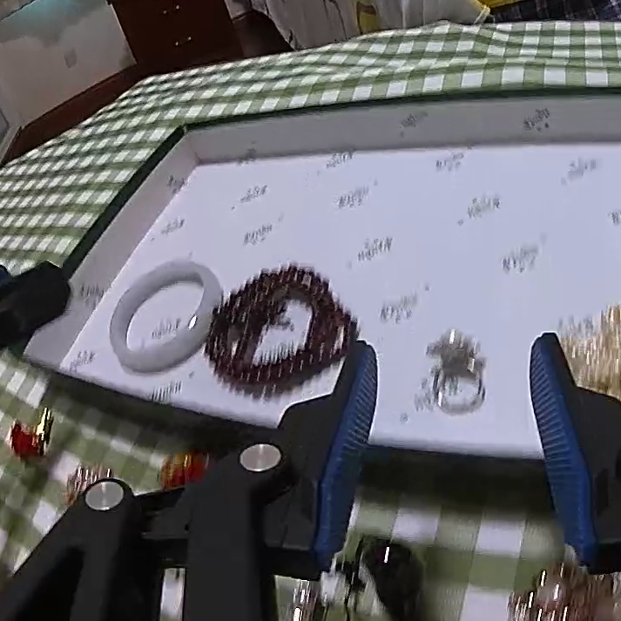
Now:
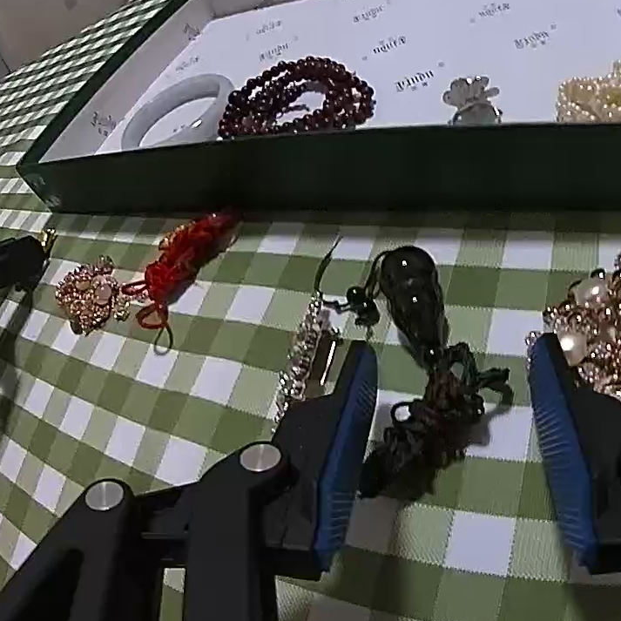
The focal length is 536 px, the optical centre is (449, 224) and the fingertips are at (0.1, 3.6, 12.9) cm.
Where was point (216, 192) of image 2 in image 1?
[207, 429]
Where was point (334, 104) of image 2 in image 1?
[318, 337]
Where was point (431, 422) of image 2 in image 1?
out of view
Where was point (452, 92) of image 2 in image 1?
[434, 349]
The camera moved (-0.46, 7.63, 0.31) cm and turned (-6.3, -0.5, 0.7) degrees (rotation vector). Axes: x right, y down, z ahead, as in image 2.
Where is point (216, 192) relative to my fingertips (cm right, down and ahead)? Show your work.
Same point in image 1: (207, 429)
Lens distortion: too large to triangulate
Depth ≈ 19.2 cm
Right of the camera ≈ -9.0 cm
Down from the camera ≈ -1.3 cm
Offset = (right, down, depth) - fingertips = (-9.0, -1.3, 19.2) - (0.1, 3.6, 12.9) = (-9.1, -4.9, 6.3) cm
Between the fingers? no
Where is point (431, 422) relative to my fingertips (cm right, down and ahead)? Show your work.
Same point in image 1: out of view, so can't triangulate
Depth ≈ 11.9 cm
Right of the camera ≈ -0.4 cm
Down from the camera ≈ 4.6 cm
Offset = (right, down, depth) - fingertips = (-0.4, 4.6, 11.9) - (0.1, 3.6, 12.9) = (-0.5, 1.0, -1.0) cm
Between the fingers? yes
